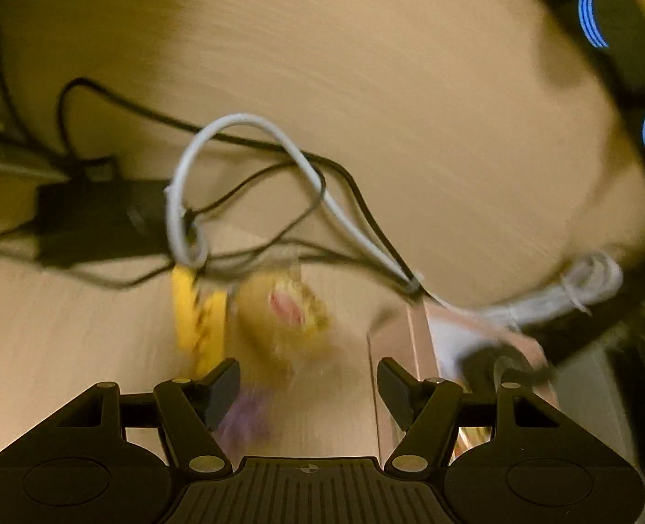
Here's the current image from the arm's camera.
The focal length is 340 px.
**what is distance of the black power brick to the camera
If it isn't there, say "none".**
190 mm

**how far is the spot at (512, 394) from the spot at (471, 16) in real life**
222 mm

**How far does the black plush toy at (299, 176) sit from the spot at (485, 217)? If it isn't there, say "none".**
none

